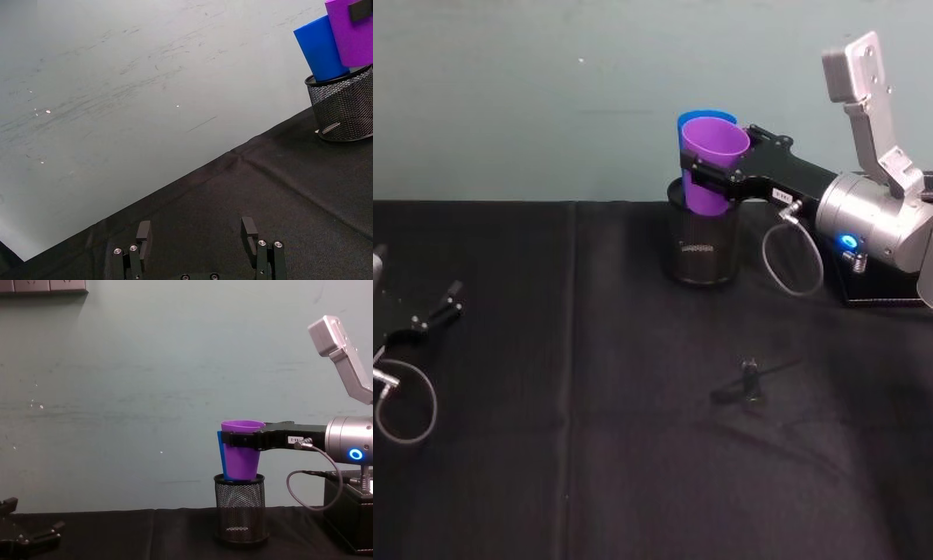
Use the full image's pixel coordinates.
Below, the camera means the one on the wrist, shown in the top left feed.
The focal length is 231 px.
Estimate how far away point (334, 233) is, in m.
0.235
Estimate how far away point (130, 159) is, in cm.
68.9
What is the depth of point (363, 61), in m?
0.278
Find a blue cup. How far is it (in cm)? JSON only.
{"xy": [321, 48], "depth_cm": 29.7}
